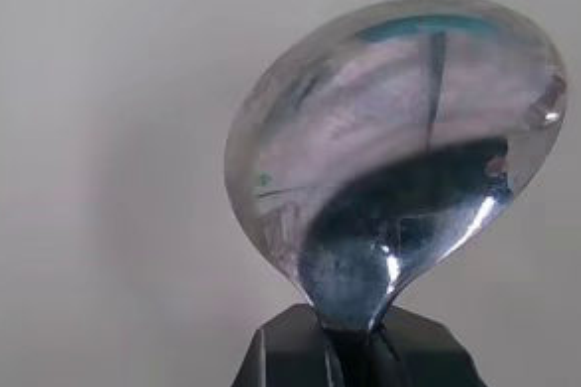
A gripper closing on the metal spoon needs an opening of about 0.046 m.
